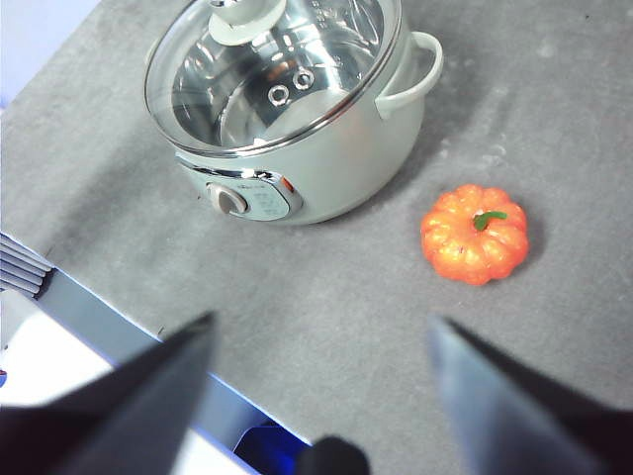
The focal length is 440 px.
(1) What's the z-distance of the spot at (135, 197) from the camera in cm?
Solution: 55.7 cm.
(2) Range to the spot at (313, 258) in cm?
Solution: 43.8 cm.
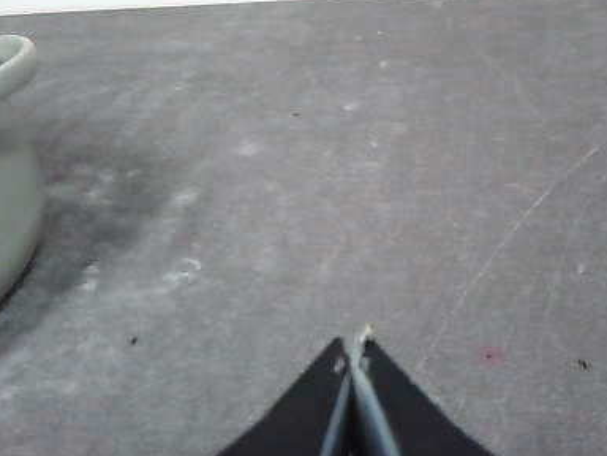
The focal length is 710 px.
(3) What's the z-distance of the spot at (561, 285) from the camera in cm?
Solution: 32.2 cm.
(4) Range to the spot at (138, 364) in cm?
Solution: 31.7 cm.
